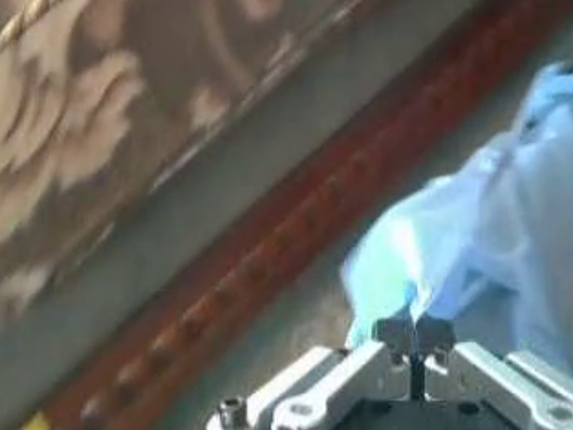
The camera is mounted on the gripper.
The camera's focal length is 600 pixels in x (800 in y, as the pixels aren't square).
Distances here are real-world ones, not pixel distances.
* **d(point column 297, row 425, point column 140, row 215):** 21.7 in.
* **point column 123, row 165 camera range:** 22.1 in.
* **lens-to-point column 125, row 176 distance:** 22.2 in.
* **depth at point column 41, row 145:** 21.1 in.
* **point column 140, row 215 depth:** 26.0 in.
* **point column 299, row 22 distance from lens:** 23.3 in.
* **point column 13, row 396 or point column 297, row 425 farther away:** Point column 13, row 396.
